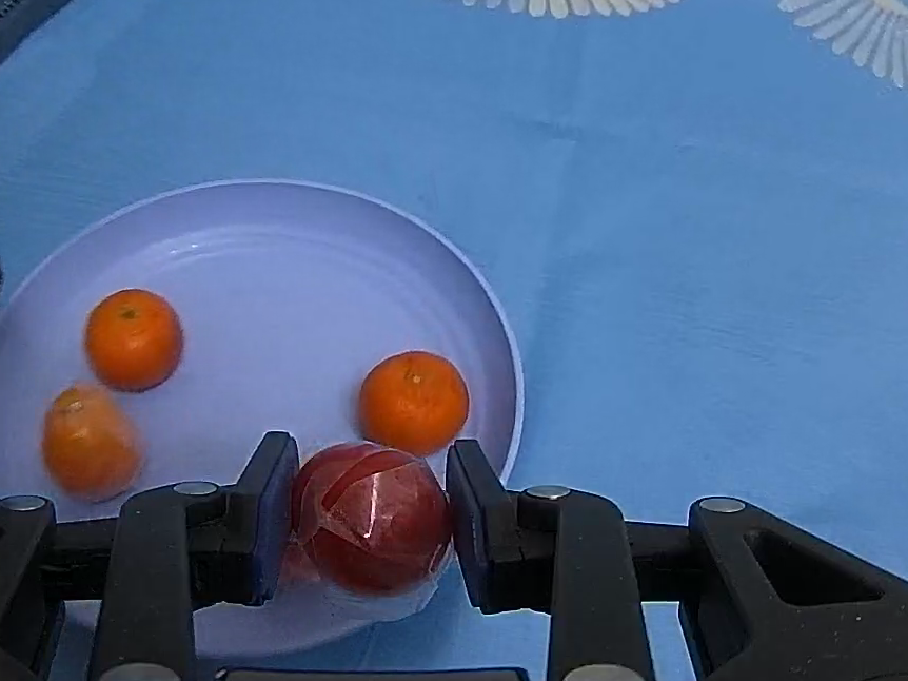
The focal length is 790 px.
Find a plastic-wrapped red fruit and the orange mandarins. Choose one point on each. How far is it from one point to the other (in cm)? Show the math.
Plastic-wrapped red fruit: pixel (371, 518), depth ≈ 12.6 cm
Orange mandarins: pixel (132, 338), depth ≈ 28.1 cm
Difference across the image ≈ 9.0 cm
Depth difference = 28.1 - 12.6 = 15.5 cm
Straight-line distance = √(difference across the image² + depth difference²) = √(9.0² + 15.5²) = 17.9 cm
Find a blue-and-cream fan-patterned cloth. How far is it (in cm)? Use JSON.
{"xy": [591, 153], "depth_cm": 38.9}
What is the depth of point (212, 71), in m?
0.446
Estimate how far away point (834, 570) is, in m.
0.071
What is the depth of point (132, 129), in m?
0.411
